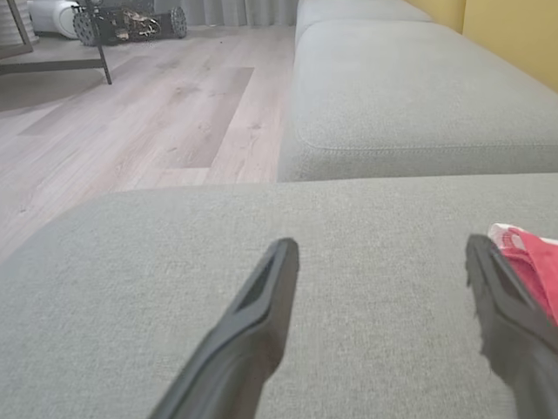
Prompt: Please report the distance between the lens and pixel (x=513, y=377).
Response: 7.3 cm

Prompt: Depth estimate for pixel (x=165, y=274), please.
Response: 35.2 cm

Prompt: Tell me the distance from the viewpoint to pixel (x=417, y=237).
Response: 34.5 cm

